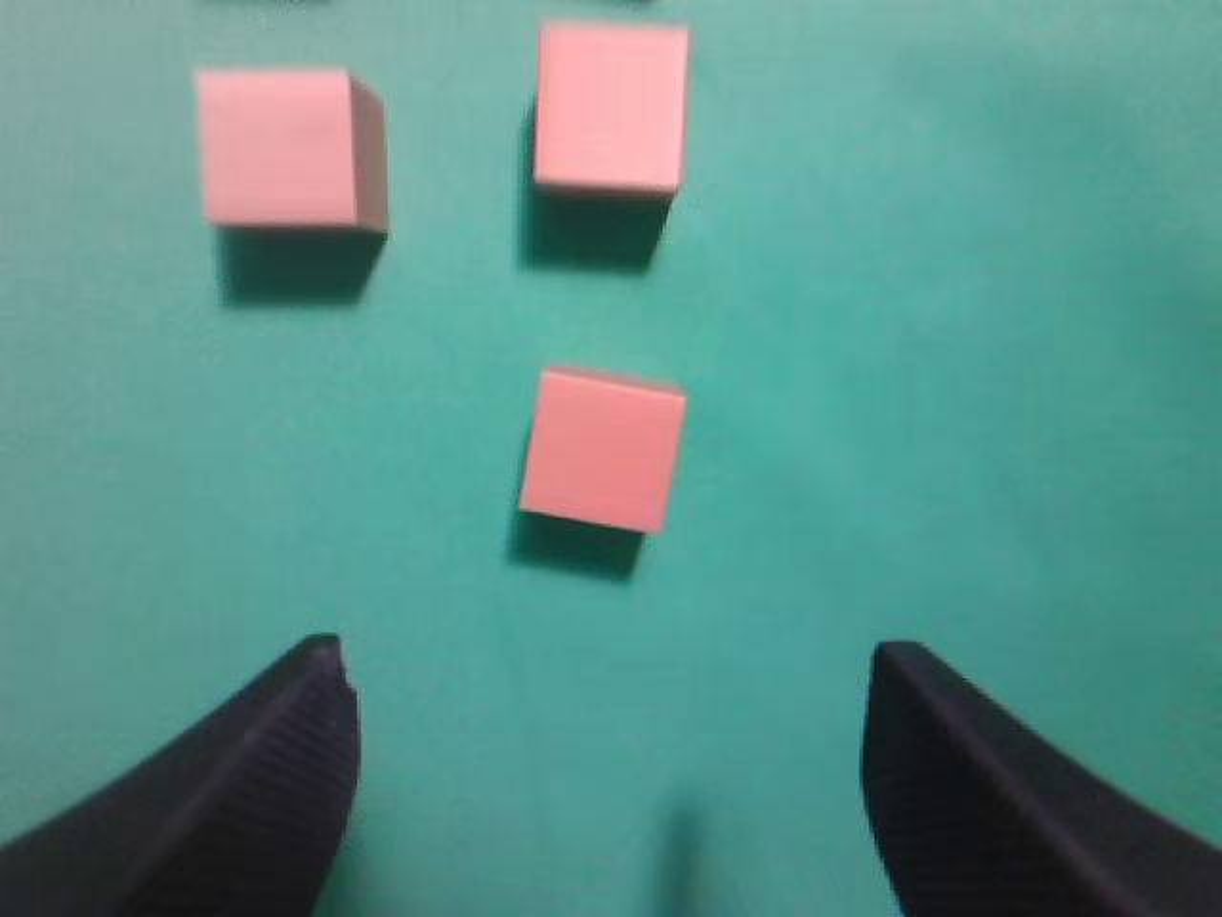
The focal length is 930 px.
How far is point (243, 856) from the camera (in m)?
0.086
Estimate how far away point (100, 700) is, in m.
0.227
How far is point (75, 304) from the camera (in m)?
0.216
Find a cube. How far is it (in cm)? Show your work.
Pixel: (604, 438)
Endpoints: (590, 523), (617, 376)
Apparent span = √((617 - 590)² + (523 - 376)²) = 149 px
Physical span ≈ 3.1 cm
Depth = focal length · physical span / apparent span = 930 · 3.1 / 149 = 19.3 cm
